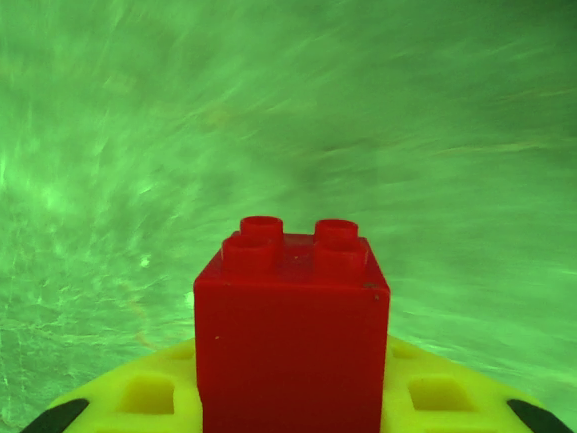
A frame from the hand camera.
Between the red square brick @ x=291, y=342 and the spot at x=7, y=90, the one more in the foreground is the red square brick @ x=291, y=342.
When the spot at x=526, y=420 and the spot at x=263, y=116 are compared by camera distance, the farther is the spot at x=263, y=116.
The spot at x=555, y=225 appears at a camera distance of 14.5 centimetres.
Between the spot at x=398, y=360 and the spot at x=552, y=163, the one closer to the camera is the spot at x=398, y=360.
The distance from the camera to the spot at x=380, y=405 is 6.2 centimetres.
